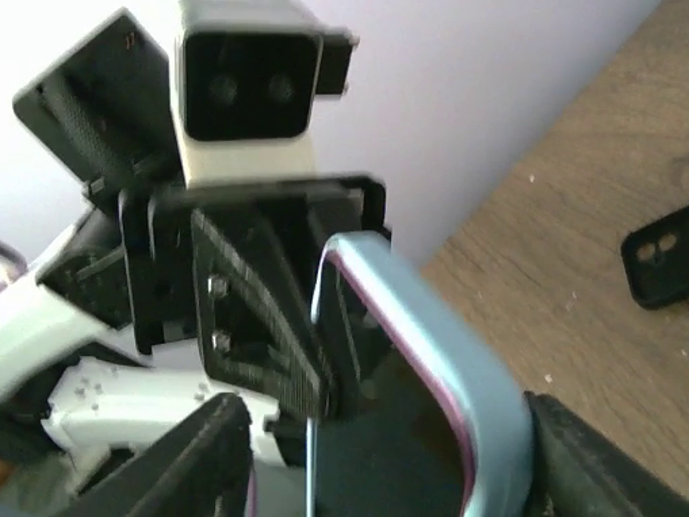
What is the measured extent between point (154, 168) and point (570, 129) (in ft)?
1.660

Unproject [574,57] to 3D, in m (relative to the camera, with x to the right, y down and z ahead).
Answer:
(0.303, -0.265, 0.666)

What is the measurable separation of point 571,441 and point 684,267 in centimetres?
37.8

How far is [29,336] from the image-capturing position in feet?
1.201

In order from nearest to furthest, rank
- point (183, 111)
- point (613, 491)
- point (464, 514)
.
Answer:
point (613, 491)
point (464, 514)
point (183, 111)

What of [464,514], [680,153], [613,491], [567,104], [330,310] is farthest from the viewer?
[567,104]

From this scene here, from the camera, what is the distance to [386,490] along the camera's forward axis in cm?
13.3

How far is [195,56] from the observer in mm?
158

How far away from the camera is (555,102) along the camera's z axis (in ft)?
2.250

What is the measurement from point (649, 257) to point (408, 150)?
0.347 meters

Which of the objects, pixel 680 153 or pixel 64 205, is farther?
pixel 64 205

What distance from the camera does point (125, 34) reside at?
230 mm

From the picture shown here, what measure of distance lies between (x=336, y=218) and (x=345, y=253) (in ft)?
0.207

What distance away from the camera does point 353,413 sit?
0.136 m

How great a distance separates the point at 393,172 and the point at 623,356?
387 millimetres

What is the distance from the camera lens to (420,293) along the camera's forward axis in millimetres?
103

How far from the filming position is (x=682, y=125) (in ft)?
1.503

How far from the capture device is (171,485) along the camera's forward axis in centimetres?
6.7

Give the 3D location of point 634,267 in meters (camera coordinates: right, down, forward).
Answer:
(0.235, 0.007, 0.414)

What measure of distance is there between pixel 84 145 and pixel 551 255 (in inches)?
16.39

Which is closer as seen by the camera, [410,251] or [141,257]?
[141,257]

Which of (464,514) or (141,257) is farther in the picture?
(141,257)

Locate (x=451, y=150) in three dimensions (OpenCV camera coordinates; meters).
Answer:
(0.143, -0.143, 0.691)
